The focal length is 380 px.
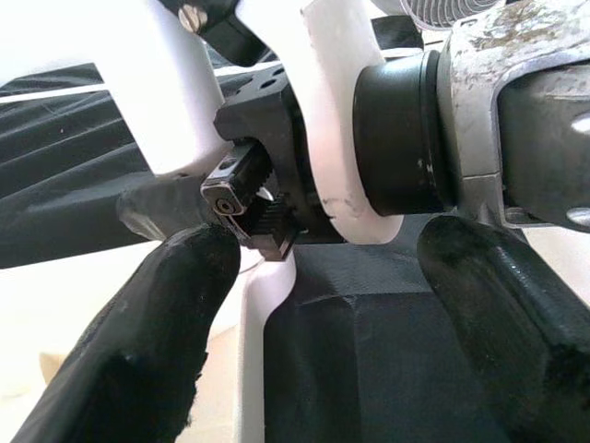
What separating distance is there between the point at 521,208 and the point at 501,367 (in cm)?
3.7

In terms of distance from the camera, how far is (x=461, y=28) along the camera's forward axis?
8.8 centimetres

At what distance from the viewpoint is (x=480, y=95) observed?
7.9 cm

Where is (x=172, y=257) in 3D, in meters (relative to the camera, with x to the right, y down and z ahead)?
(-0.026, 0.008, 0.076)

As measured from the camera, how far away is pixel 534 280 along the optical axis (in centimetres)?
6.4

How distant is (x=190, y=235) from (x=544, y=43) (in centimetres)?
8.2

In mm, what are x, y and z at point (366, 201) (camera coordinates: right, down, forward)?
(18, -5, 102)

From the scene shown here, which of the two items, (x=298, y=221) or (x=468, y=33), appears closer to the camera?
(x=468, y=33)

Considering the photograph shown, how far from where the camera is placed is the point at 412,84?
86 millimetres

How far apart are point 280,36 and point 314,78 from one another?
0.012 m

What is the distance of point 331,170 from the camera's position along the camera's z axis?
0.095 metres

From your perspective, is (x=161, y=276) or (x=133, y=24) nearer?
(x=161, y=276)

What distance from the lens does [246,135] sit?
0.363ft

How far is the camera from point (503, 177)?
0.086m

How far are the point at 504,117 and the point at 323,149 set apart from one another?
0.041m

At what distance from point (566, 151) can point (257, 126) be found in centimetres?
7.2

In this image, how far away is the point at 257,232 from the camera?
0.377 ft

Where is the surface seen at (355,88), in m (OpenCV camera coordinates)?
(0.014, -0.034, 0.095)

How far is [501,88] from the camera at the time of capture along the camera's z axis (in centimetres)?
7.9
